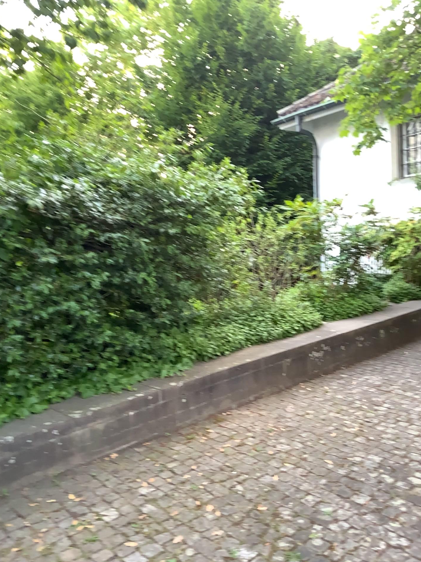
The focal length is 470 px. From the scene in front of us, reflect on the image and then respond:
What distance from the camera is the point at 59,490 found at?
286 cm

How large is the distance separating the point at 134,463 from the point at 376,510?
154cm

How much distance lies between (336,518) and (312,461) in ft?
2.19

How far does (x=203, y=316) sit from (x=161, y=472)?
166 cm

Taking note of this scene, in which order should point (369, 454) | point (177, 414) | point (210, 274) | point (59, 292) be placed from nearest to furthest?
1. point (369, 454)
2. point (59, 292)
3. point (177, 414)
4. point (210, 274)

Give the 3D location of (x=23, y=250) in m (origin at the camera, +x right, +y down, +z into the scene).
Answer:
(-1.31, -0.22, 3.32)

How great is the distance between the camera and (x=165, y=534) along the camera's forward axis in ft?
7.92

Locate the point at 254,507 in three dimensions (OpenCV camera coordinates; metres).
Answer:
(0.25, 1.26, 2.63)

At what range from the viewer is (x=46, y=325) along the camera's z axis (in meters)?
3.40

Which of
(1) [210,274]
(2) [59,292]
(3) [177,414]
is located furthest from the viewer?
(1) [210,274]

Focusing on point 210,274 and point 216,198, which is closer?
point 216,198

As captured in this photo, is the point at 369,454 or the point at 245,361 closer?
the point at 369,454

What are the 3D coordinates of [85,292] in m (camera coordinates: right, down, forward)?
(-0.93, 0.09, 3.55)

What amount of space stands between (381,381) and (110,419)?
2.81 m

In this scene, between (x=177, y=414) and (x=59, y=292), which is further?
(x=177, y=414)

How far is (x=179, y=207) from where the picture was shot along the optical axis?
3.86 meters

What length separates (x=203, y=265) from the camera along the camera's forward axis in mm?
4188

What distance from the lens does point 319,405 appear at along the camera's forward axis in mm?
4213

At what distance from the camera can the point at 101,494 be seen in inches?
110

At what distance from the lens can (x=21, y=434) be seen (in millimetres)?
2975

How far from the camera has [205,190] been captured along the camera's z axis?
3.91m

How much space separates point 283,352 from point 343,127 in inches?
88.5

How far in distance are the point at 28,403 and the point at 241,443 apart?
154 cm
